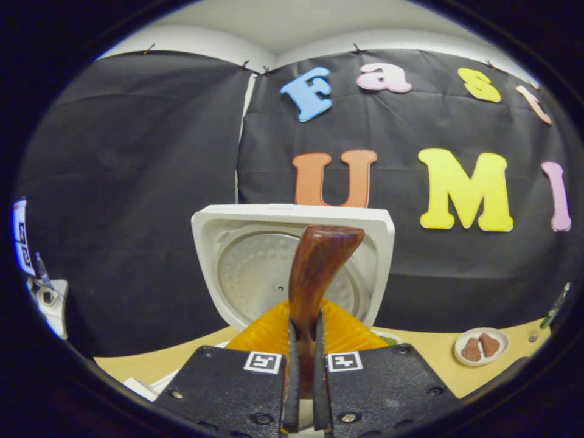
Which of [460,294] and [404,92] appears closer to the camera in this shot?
[460,294]

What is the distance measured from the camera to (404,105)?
497 millimetres

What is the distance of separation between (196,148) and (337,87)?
628 mm

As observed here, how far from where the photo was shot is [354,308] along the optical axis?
14.4 centimetres

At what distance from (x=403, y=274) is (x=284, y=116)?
808 millimetres

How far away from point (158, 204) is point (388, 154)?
0.800 meters

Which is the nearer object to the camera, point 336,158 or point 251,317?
point 251,317

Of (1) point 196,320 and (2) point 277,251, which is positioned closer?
(2) point 277,251

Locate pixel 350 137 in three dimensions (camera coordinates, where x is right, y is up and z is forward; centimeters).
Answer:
(20.0, 32.5, 60.4)

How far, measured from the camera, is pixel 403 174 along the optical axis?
1.724ft

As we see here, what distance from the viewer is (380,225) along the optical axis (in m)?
0.122

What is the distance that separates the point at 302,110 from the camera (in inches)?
27.07

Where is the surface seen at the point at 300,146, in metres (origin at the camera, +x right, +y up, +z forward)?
(0.028, 0.305, 0.684)

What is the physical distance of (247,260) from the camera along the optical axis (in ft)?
0.569

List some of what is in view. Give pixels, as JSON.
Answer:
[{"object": "lid", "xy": [288, 267]}]

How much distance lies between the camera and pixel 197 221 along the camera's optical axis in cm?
17.3

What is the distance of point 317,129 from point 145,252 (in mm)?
803

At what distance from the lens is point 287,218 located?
0.140 m
